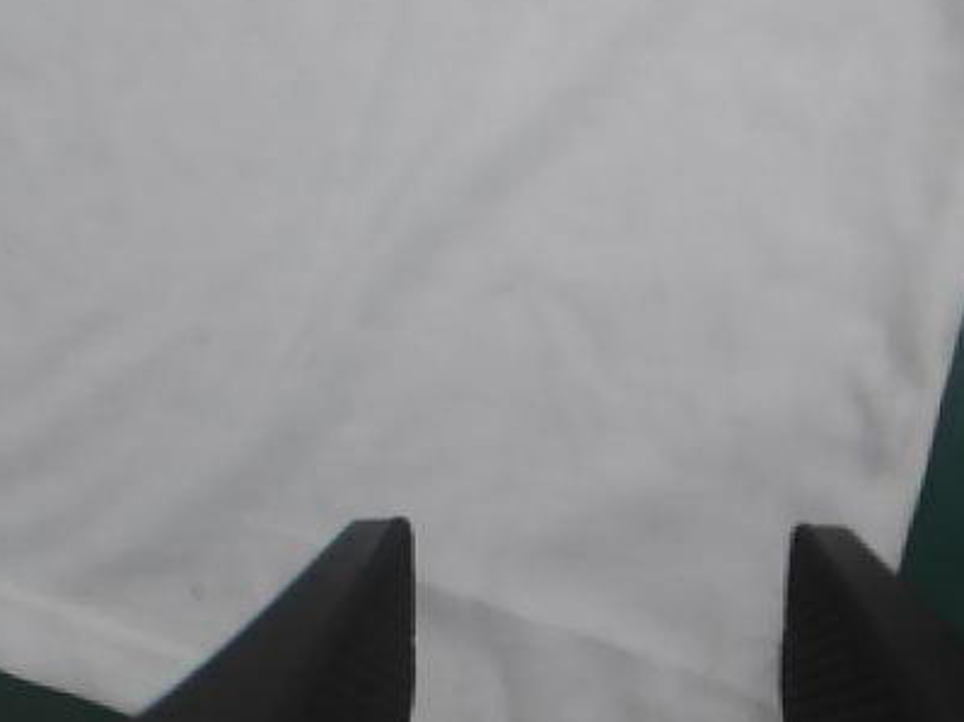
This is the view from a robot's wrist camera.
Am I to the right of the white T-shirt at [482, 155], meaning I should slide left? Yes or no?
Yes.
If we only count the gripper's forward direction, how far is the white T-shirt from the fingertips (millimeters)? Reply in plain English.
Along the gripper's pointing direction, the white T-shirt lies ahead of the fingertips by 182 millimeters.
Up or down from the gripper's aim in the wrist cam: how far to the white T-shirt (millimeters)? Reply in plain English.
For the arm to point straight at the white T-shirt, its up/down shift in the gripper's own frame is 2 millimeters up.
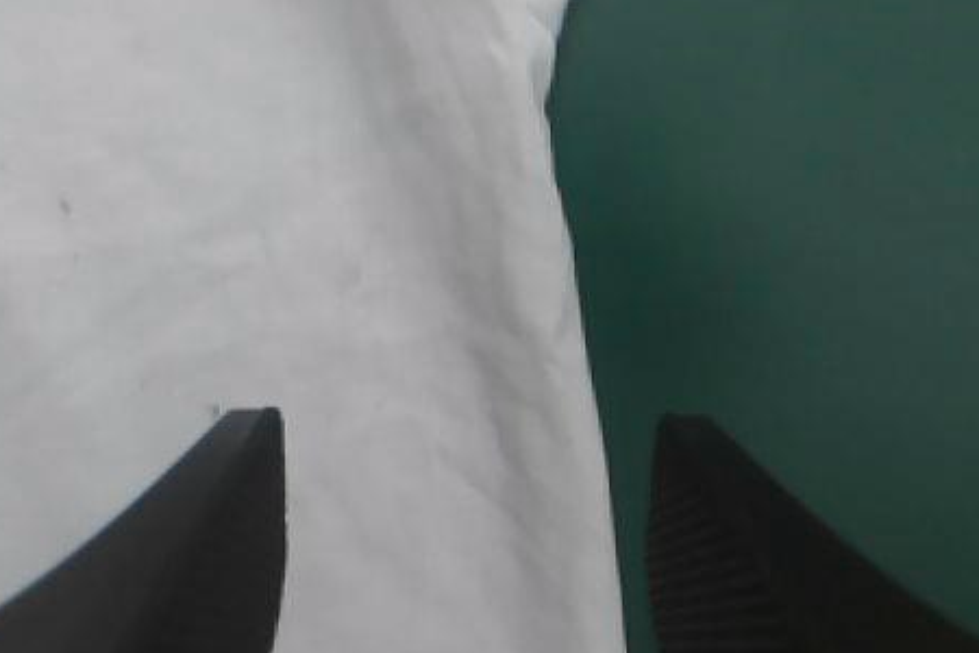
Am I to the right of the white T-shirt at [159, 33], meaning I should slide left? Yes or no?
Yes.
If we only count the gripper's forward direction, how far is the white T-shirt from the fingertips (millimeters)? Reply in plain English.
Along the gripper's pointing direction, the white T-shirt lies ahead of the fingertips by 126 millimeters.
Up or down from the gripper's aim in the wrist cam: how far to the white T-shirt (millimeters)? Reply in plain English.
For the arm to point straight at the white T-shirt, its up/down shift in the gripper's own frame is 26 millimeters up.
